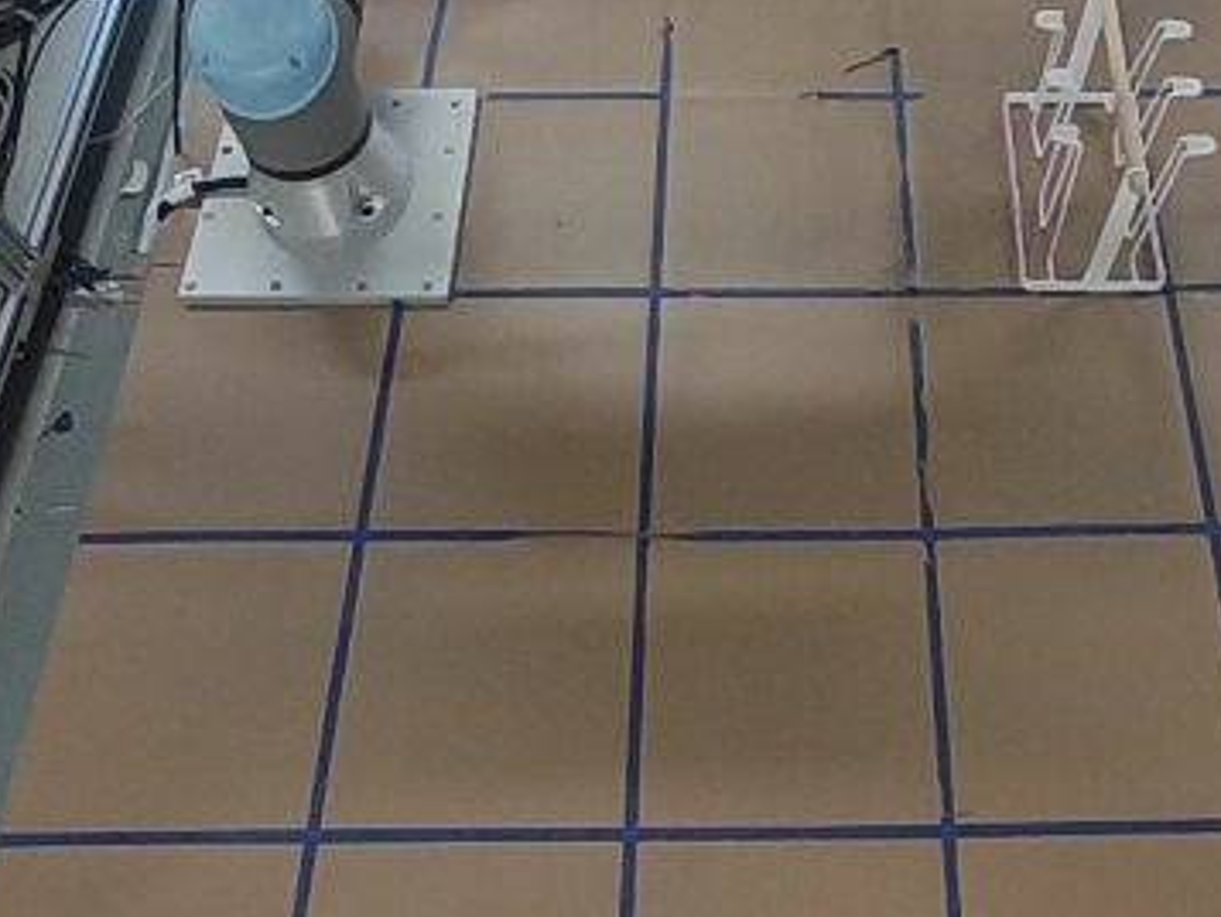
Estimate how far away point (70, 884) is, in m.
0.93
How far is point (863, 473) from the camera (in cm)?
108.8
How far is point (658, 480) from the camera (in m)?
1.09
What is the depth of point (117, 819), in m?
0.95
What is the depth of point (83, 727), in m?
0.98
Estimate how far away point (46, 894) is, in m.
0.93
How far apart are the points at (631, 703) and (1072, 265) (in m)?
0.56
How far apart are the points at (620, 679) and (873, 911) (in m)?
0.26
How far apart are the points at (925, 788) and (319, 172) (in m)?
0.74
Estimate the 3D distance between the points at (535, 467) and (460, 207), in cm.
28.9
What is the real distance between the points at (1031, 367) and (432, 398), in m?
0.54
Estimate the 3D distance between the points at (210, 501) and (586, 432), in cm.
32.4
